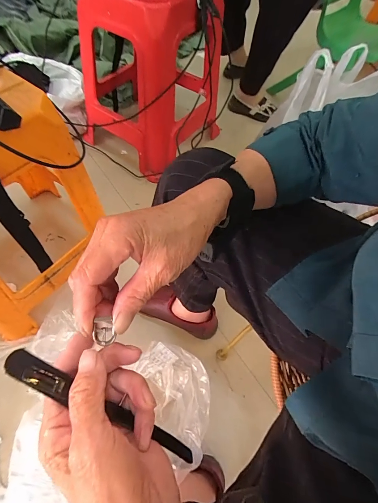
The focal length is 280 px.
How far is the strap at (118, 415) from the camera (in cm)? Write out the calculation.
Endpoints: (6, 357), (192, 464)
True size: about 14.9 cm
Apparent size = sqrt((192 - 6)^2 + (464 - 357)^2) = 215 px
Depth = focal length * true size / apparent size = 280 * 14.9 / 215 = 19.4 cm
